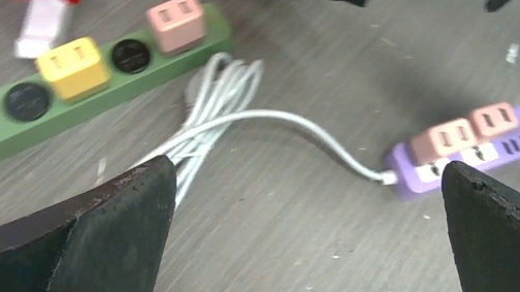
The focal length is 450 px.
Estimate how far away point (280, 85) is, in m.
0.442
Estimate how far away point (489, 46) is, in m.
0.509
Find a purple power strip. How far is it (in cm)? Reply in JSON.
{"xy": [419, 180], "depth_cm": 39.6}
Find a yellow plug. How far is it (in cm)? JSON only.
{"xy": [72, 69], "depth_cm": 33.1}
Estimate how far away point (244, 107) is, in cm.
42.0
